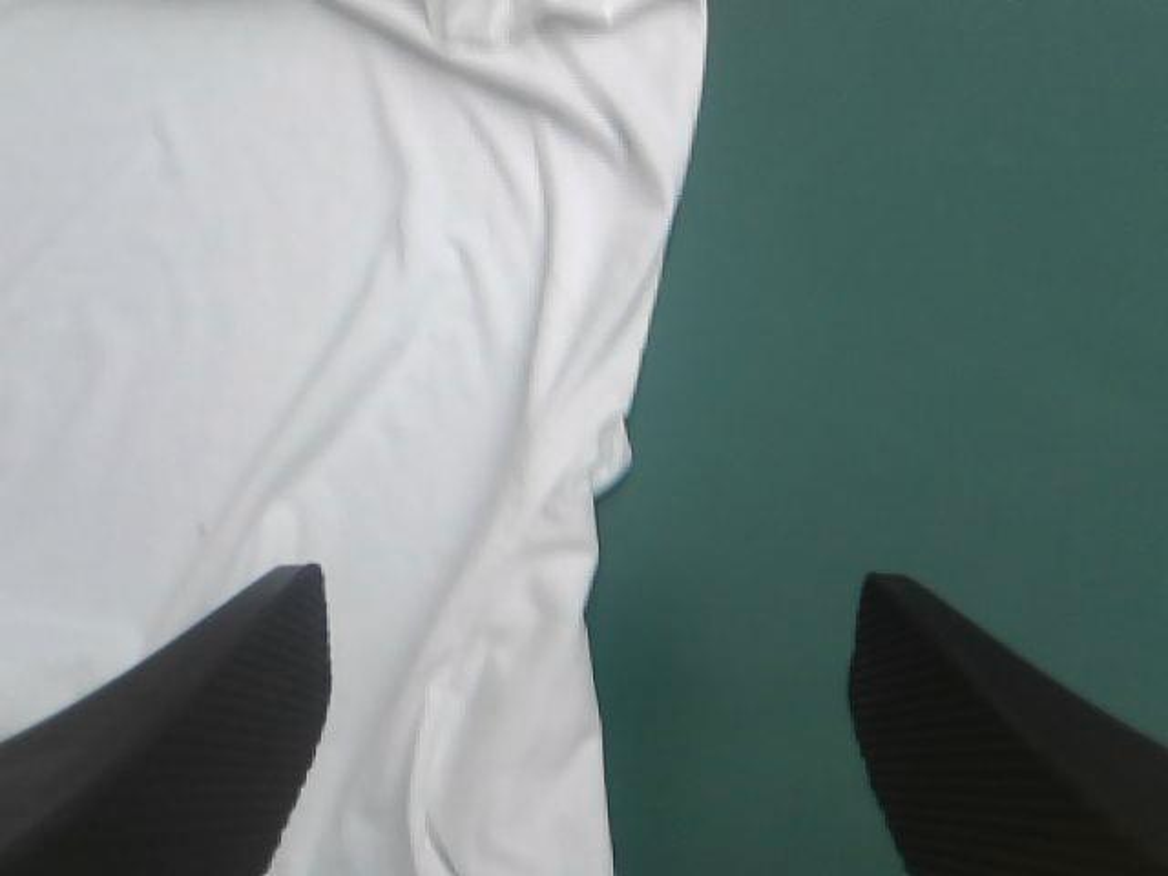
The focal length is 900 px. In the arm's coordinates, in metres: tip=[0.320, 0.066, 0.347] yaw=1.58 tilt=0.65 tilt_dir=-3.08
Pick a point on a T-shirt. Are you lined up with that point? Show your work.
T-shirt: pixel (292, 347)
Going straight down, the gripper lands at: (603, 649)
Gap right in the image: about -0.143 m
Gap up in the image: about 0.129 m
Image right, in the arm's axes = (cos(yaw), sin(yaw)) = (cos(1.58), sin(1.58)) = (-0.009, 1.000)
Image up, in the arm's axes = (-sin(yaw), cos(yaw)) = (-1.000, -0.009)
Move = gap right * image right + gap up * image up = -0.143 * (-0.009, 1.000) + 0.129 * (-1.000, -0.009) = (-0.128, -0.144) m
Goal = tip + move = (0.320, 0.066) + (-0.128, -0.144) = (0.192, -0.078) m
Distance to move = sqrt((-0.128)^2 + (-0.144)^2) = 0.193 m
Lined up (within 0.02 m)? 0.193 >= 0.02, so no
